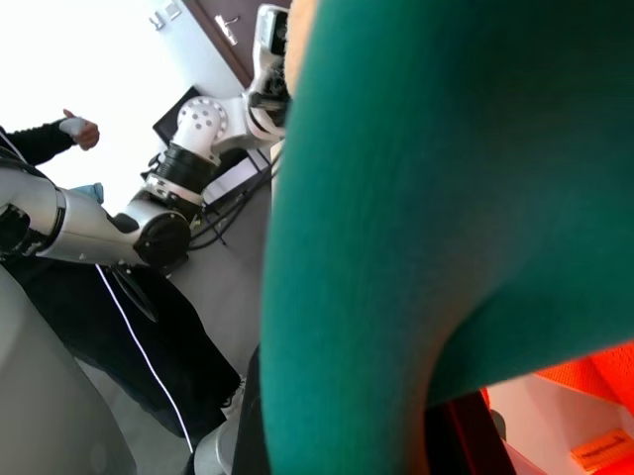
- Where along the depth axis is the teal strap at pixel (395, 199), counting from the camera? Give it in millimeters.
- 53 mm.
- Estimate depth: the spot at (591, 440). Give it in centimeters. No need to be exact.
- 21 cm.
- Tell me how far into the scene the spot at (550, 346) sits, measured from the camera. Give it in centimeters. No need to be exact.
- 7 cm.
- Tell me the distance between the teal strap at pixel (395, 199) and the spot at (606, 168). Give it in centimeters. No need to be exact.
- 4 cm.
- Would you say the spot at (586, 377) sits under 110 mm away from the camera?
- No.
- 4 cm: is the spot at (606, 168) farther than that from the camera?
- Yes.
